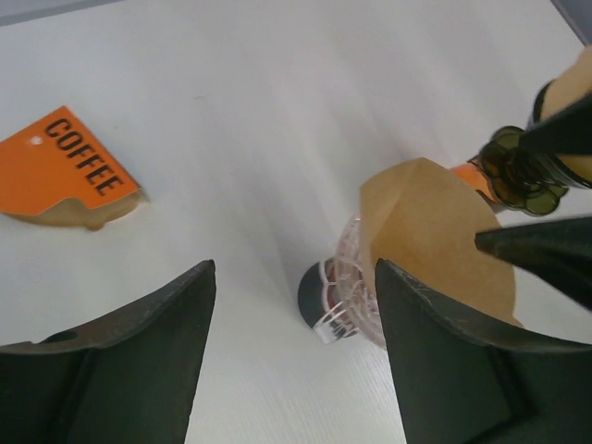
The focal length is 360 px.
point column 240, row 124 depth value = 46.4 cm
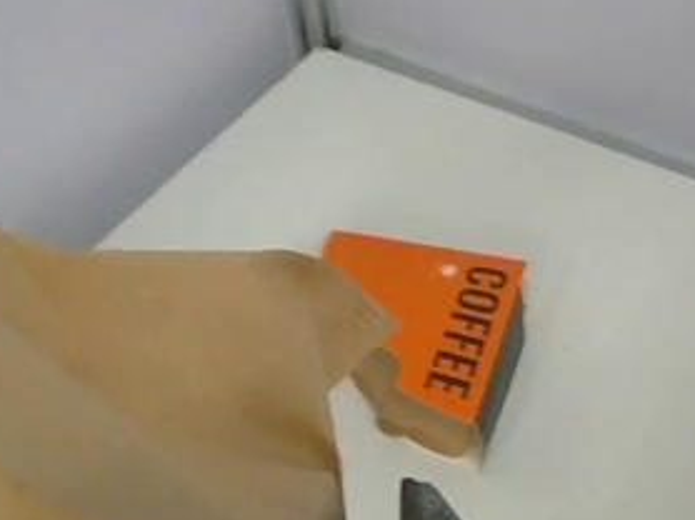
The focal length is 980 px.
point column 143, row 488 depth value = 11.7 cm
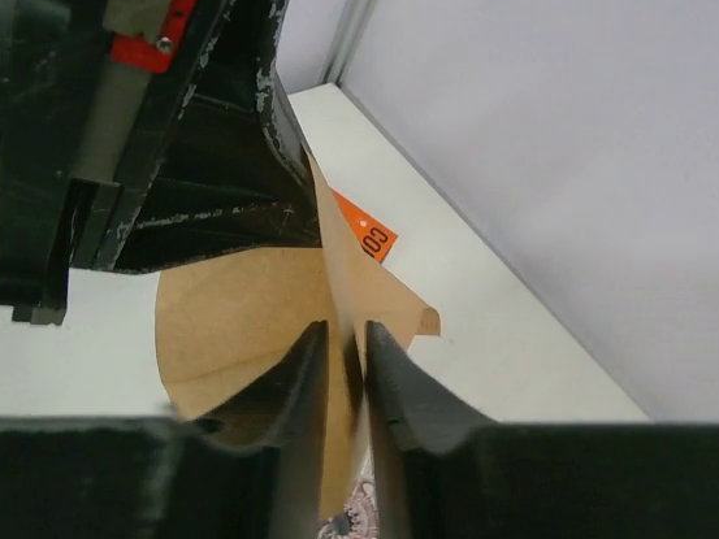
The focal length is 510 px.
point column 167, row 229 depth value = 14.2 cm
